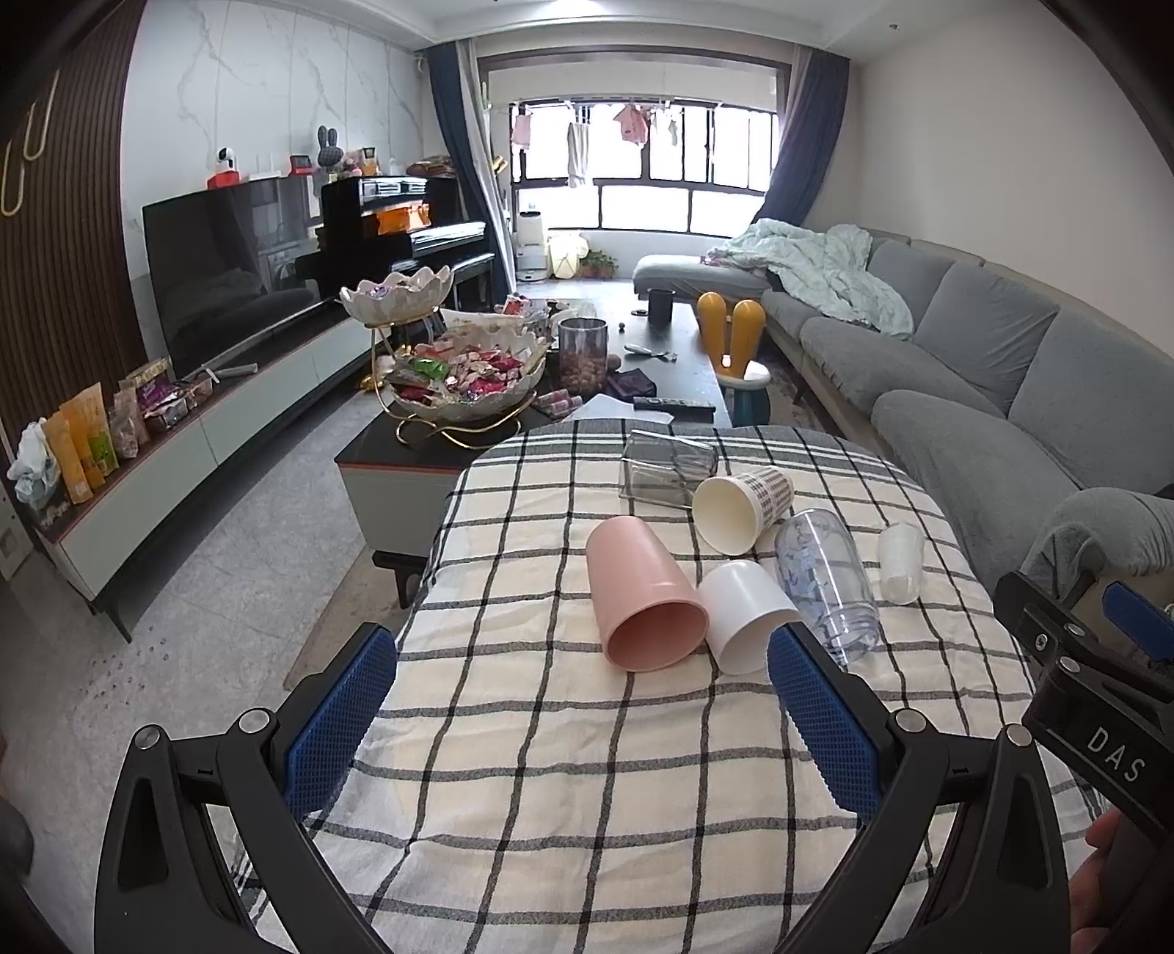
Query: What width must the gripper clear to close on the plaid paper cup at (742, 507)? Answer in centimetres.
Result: I'd estimate 6.5cm.
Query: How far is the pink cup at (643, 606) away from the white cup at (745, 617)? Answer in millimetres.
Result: My estimate is 69mm.
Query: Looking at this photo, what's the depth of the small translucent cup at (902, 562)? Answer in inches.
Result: It's roughly 13.1in from the lens.
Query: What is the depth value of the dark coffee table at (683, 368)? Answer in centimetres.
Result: The camera is 103.3cm from the dark coffee table at (683, 368).
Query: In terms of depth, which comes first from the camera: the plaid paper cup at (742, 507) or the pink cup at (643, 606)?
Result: The pink cup is the nearer one.
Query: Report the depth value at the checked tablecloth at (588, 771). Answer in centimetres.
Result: 24.5cm from the camera.
